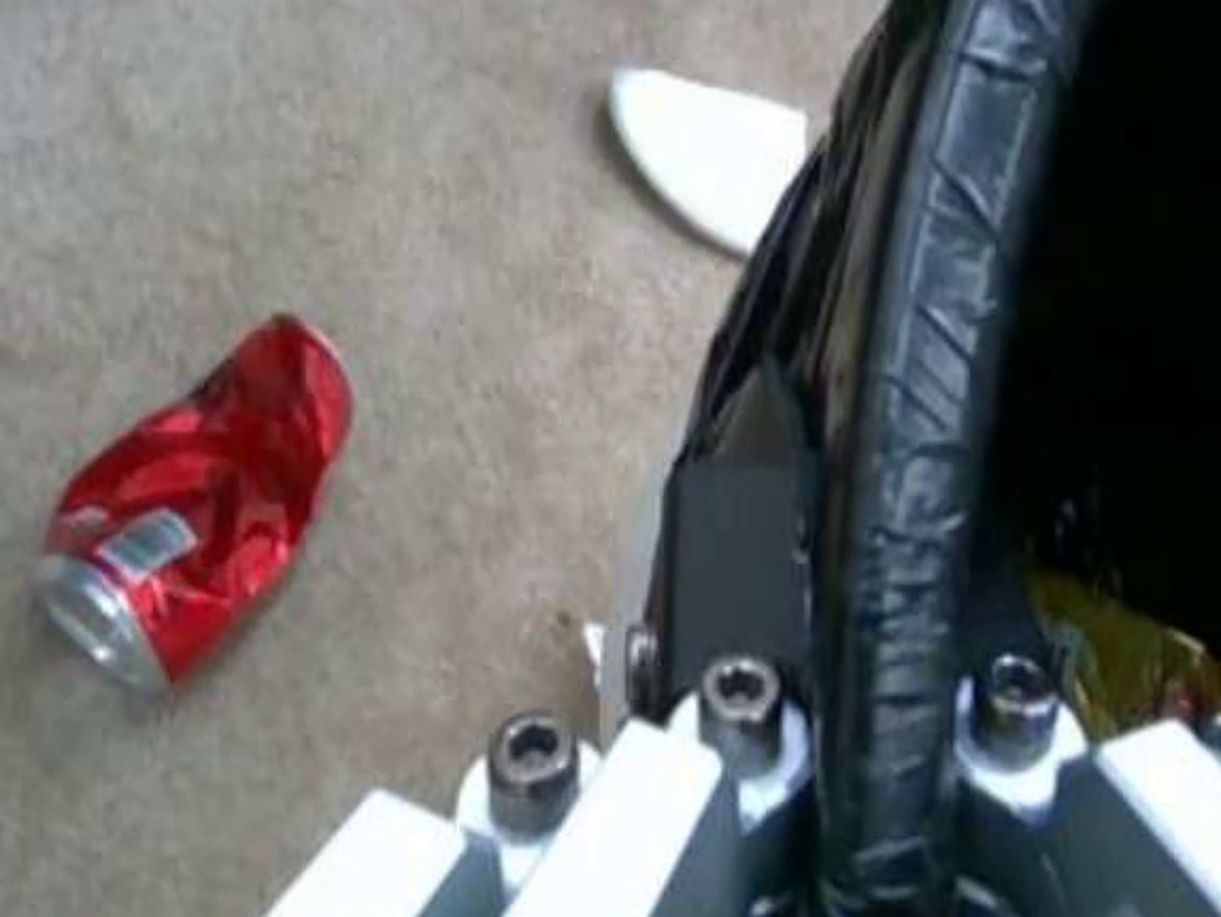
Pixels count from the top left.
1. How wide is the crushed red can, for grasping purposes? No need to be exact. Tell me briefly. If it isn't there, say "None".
79 mm
